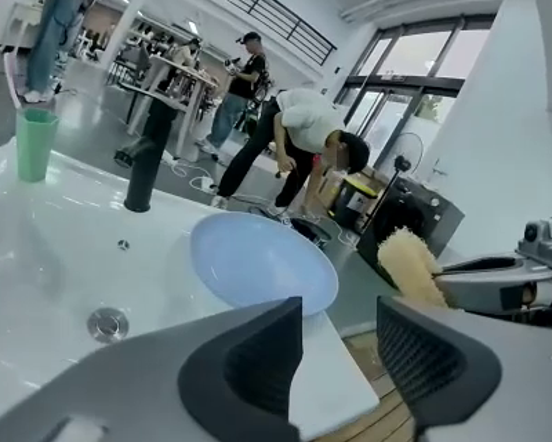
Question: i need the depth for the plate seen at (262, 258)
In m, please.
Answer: Around 0.397 m.

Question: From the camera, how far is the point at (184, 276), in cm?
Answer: Roughly 29.1 cm.

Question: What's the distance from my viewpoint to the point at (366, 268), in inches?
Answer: Close to 66.8 in.

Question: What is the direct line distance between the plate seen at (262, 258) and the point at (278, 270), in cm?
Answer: 3.5 cm

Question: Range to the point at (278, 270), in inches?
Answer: About 15.2 in.

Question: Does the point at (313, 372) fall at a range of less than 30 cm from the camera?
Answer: Yes

